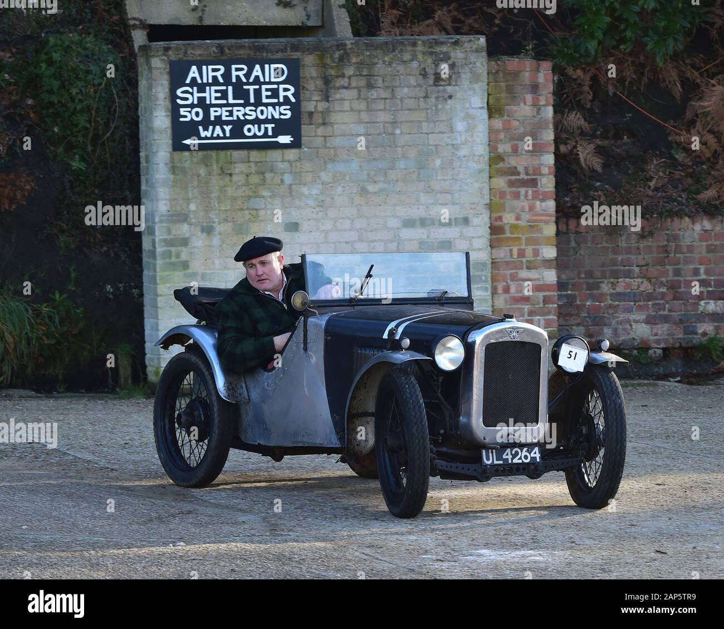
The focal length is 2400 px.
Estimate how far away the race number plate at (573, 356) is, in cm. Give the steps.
Endpoints: (558, 355), (586, 363)
Physical size ≈ 15.5 cm
Apparent size = sqrt((586 - 558)^2 + (363 - 355)^2) = 29 px
Depth = focal length * physical size / apparent size = 2400 * 15.5 / 29 = 1282.8 cm
